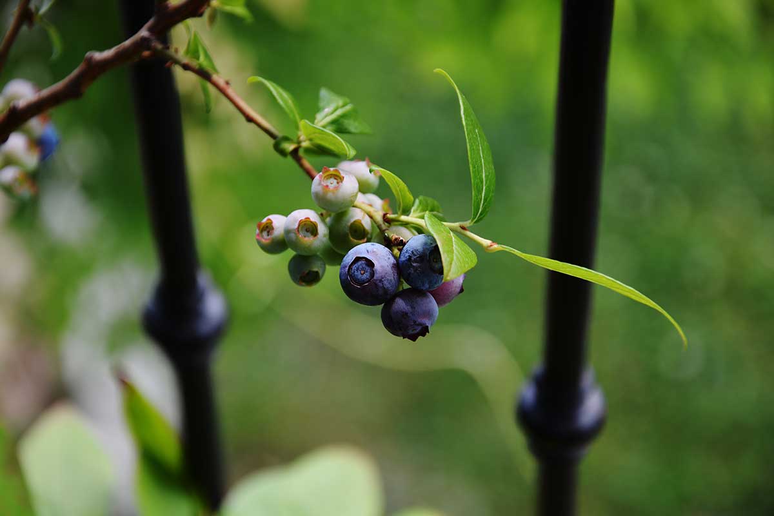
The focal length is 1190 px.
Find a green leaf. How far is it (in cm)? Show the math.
Position in the image: (593, 279)
Opposite edges: (498, 245), (686, 340)
Size in the image = sqrt((686 - 498)**2 + (340 - 245)**2) = 211 px
Physical size ~ 4.7 cm
Depth = focal length * physical size / size in the image = 1190 * 4.7 / 211 = 26.5 cm
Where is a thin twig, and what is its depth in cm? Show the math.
Position in the image: (231, 97)
Opposite edges: (151, 40), (316, 170)
Size in the image = sqrt((316 - 151)**2 + (170 - 40)**2) = 210 px
Physical size ~ 5.3 cm
Depth = focal length * physical size / size in the image = 1190 * 5.3 / 210 = 30.0 cm
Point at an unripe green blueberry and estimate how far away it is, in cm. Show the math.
Position in the image: (334, 189)
Opposite edges: (312, 185), (357, 195)
Size in the image = sqrt((357 - 312)**2 + (195 - 185)**2) = 46 px
Physical size ~ 1.1 cm
Depth = focal length * physical size / size in the image = 1190 * 1.1 / 46 = 28.5 cm
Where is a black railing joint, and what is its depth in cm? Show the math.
Position in the image: (186, 320)
Opposite edges: (148, 333), (226, 306)
Size in the image = sqrt((226 - 148)**2 + (333 - 306)**2) = 83 px
Physical size ~ 3.3 cm
Depth = focal length * physical size / size in the image = 1190 * 3.3 / 83 = 47.3 cm
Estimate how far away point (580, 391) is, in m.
0.412
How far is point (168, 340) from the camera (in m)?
0.464
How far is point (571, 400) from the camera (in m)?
0.409
